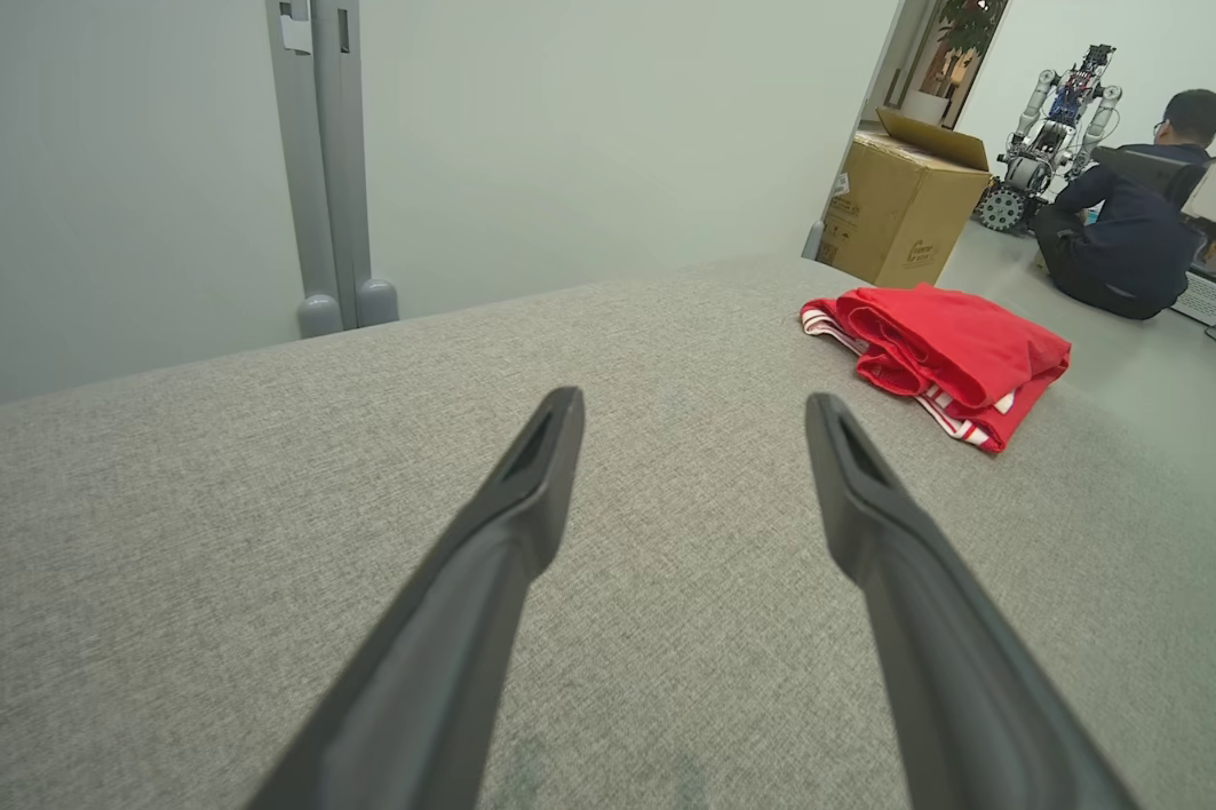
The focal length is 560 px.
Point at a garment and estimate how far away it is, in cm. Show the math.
Position in the image: (1137, 247)
Edge pixels: (1055, 199), (1186, 268)
Span in the image = √((1186 − 1055)² + (268 − 199)²) = 148 px
Actual span ≈ 44.1 cm
Depth = focal length × actual span ÷ span in the image = 560 × 44.1 ÷ 148 = 166.9 cm
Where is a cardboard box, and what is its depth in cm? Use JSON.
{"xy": [913, 179], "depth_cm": 101.7}
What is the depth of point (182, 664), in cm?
14.0
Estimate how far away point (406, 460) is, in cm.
21.5
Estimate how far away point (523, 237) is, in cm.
64.0
